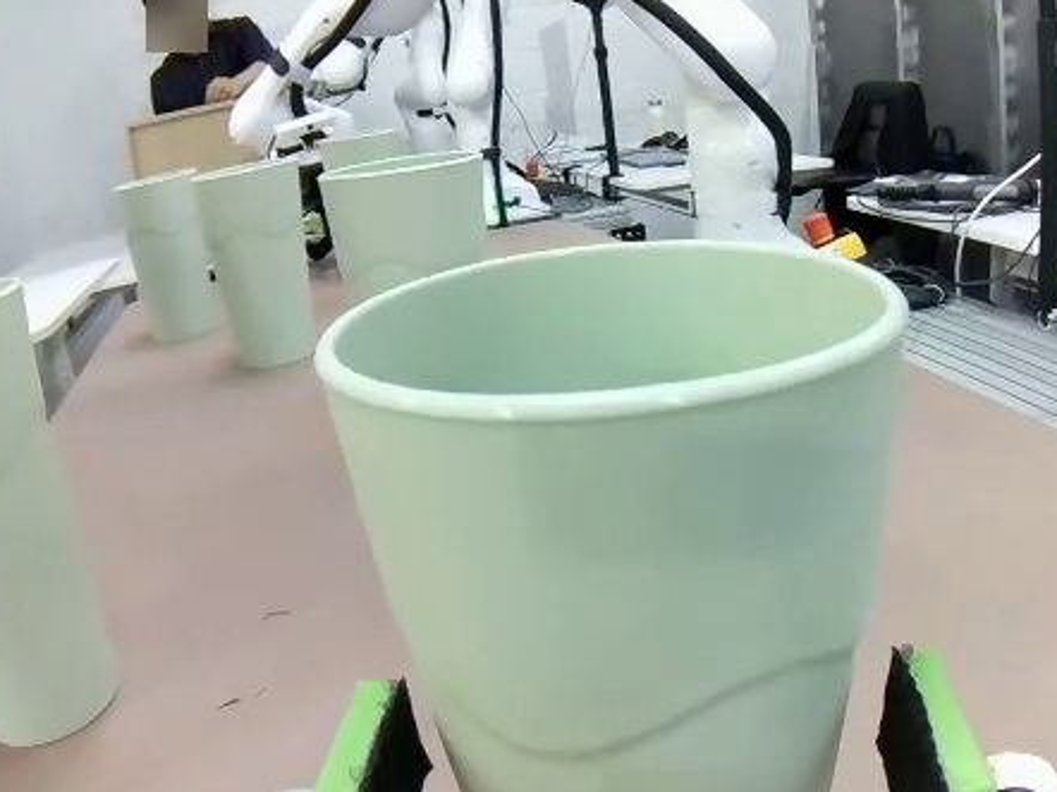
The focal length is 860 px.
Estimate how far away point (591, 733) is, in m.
0.110
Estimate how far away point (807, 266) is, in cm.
14.5
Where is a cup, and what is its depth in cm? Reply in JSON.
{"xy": [618, 453], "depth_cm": 9.0}
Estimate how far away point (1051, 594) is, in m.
0.302
